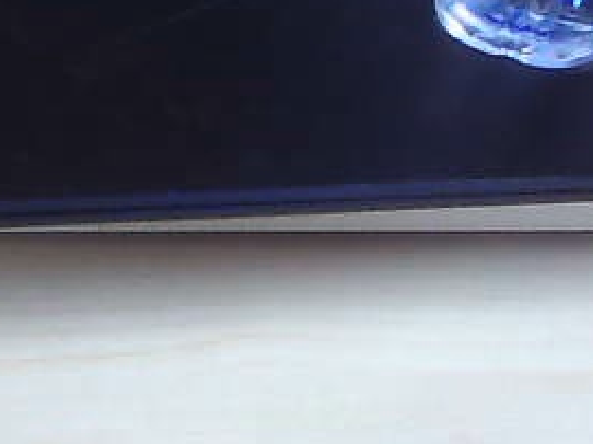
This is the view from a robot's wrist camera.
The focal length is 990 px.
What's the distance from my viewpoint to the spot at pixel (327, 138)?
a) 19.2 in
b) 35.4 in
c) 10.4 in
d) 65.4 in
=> c) 10.4 in
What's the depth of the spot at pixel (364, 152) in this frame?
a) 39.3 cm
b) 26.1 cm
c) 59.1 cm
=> b) 26.1 cm
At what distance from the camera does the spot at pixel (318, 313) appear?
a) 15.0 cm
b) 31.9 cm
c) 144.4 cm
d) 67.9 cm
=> b) 31.9 cm
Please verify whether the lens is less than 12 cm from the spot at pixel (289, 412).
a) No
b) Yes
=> a) No
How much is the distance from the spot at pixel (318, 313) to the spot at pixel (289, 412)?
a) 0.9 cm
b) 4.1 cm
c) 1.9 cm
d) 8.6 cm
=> b) 4.1 cm
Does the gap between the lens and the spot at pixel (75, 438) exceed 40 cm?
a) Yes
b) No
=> b) No
